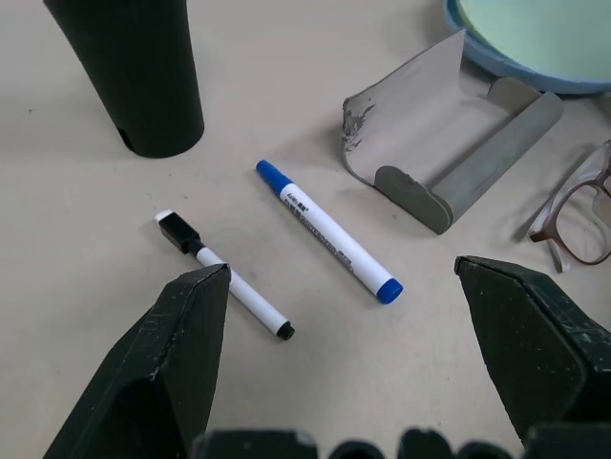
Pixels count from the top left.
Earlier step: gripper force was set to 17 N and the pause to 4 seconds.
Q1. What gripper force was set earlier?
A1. The gripper force was set to 17 N.

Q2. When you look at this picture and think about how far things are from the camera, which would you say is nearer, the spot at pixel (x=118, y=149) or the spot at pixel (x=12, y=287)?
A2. The spot at pixel (x=12, y=287)

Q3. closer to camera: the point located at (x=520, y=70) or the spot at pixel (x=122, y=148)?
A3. The spot at pixel (x=122, y=148)

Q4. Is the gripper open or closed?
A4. Open

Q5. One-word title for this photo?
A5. Tabletop

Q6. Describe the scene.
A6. Two white markers, one with blue ends and one with black ends, lie on a pale tabletop between dark gripper jaws. Around them are a dark tapered container, an open grey case with a worn edge, and a pair of glasses. A round blue and pale green dish is partly visible in the top right corner.

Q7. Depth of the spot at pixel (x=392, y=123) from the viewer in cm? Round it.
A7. 27 cm

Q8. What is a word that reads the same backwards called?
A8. A palindrome

